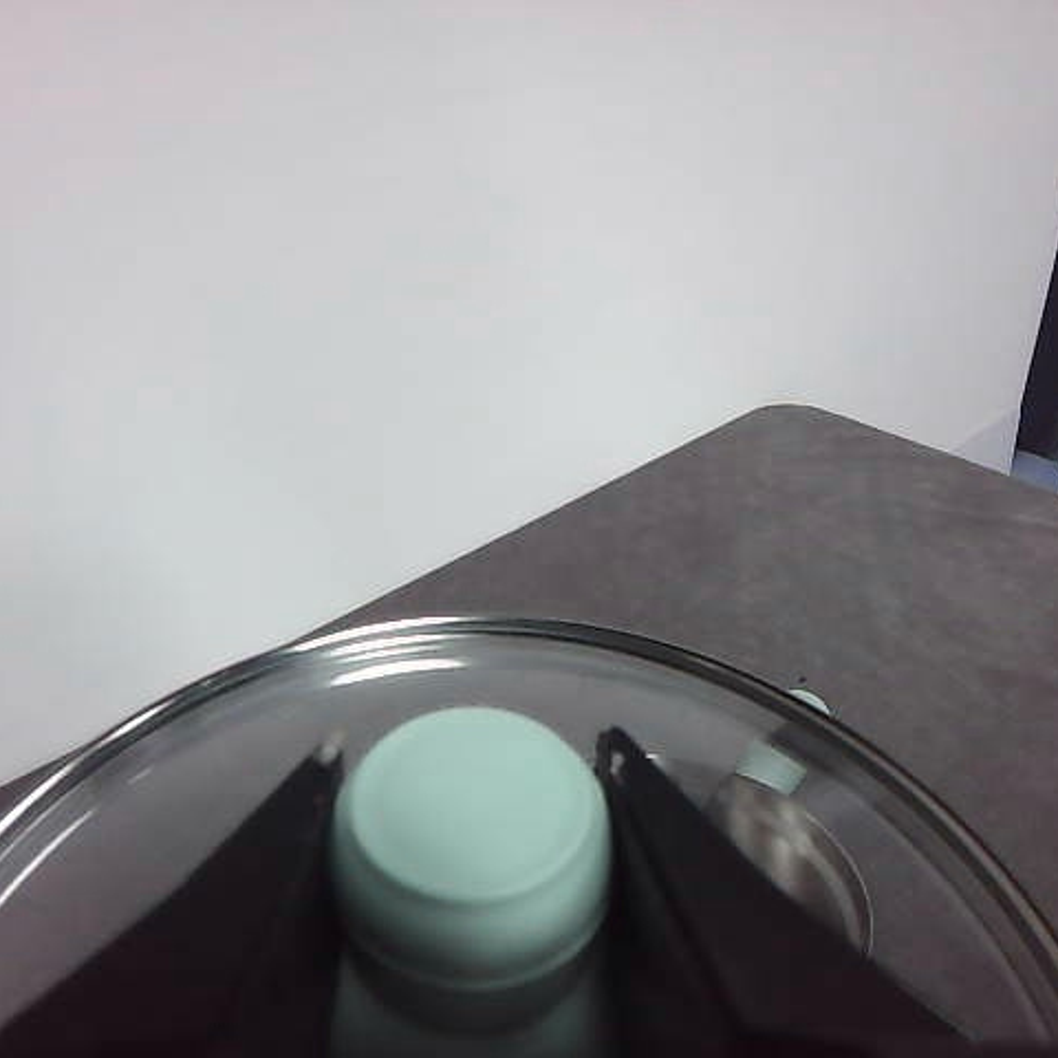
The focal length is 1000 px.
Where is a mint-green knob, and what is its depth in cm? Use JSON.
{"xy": [470, 832], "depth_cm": 10.0}
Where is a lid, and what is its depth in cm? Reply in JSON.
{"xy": [142, 803], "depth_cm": 15.8}
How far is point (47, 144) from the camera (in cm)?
54.1
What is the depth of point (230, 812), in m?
0.157
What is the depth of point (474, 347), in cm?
79.2
